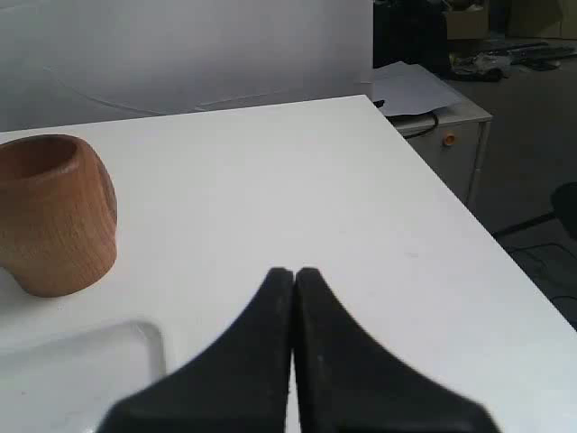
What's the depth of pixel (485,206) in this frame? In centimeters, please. 176.3
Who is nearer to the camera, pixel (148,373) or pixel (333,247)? pixel (148,373)
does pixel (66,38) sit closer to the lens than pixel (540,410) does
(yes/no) No.
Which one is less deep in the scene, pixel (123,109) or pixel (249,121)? pixel (249,121)
